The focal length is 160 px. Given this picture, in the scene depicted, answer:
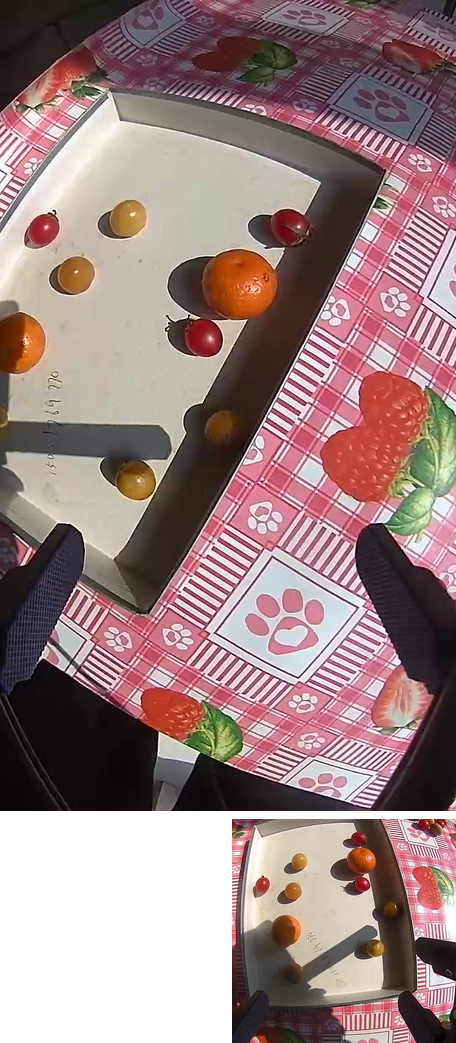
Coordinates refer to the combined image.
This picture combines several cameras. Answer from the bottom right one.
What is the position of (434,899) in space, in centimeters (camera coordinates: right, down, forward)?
(14.6, -5.2, 22.2)

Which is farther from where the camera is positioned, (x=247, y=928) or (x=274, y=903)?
(x=274, y=903)

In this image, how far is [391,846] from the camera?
0.637ft

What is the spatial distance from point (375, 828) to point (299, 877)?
6.18 inches

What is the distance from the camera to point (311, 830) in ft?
0.766

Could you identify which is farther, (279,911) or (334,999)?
(279,911)

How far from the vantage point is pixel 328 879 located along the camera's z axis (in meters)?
0.218

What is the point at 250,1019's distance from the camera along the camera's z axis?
69mm

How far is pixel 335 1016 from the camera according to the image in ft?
0.628

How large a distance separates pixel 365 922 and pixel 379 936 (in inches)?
1.02

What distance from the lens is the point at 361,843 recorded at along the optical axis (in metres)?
0.221

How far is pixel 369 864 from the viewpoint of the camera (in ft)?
0.631

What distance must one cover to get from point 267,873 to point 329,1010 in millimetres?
226

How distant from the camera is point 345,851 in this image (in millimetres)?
227

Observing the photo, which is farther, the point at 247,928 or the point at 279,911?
the point at 279,911

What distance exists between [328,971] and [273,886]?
5.82 inches

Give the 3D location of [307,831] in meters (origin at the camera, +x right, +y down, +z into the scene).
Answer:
(-0.060, -0.178, 0.233)

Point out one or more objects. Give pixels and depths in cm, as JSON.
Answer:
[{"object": "dull brown kiwi berry", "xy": [294, 973], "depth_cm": 17.6}]
